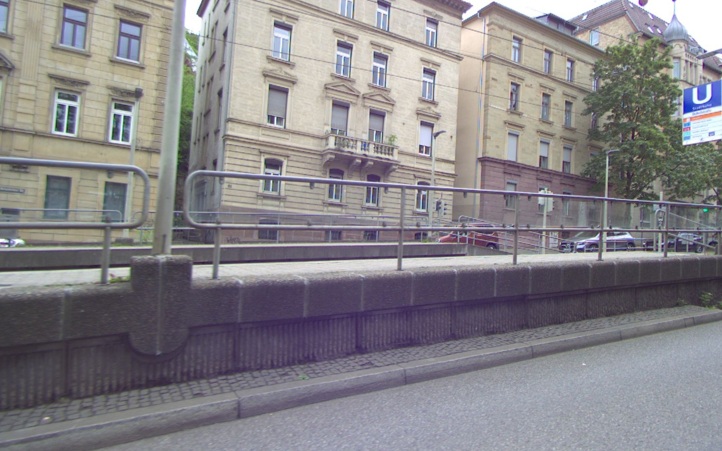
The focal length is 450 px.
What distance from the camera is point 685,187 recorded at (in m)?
36.1

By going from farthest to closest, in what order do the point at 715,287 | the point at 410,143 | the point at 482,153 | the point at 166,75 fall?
the point at 482,153 > the point at 410,143 > the point at 715,287 > the point at 166,75

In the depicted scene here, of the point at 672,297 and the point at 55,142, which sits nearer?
the point at 672,297

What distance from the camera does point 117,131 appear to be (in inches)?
951

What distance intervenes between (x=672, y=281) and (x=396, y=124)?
2112cm

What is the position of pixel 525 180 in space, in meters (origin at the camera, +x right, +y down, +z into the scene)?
(11.98, -3.15, 32.66)

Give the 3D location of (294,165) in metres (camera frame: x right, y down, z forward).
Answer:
(-3.49, -3.05, 23.98)

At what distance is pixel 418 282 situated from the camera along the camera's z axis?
477cm

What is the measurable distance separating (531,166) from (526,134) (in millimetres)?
2291

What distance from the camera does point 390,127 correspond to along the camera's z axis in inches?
1062

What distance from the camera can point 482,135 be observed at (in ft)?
101

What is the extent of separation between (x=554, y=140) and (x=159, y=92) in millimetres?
35207

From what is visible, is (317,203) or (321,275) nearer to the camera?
(321,275)

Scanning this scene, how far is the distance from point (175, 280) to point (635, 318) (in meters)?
5.93

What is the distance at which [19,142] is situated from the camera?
18.2 m

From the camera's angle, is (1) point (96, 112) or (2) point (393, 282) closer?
(2) point (393, 282)

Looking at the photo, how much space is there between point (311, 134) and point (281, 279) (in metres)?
21.2

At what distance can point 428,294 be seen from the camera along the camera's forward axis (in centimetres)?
481

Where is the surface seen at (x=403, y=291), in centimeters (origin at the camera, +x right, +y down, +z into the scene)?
(43, 66, 464)

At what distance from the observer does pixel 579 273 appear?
6069 mm

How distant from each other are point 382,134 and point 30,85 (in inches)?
659

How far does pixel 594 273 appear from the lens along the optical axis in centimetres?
624

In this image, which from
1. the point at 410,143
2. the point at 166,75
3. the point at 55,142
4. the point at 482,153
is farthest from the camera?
the point at 482,153
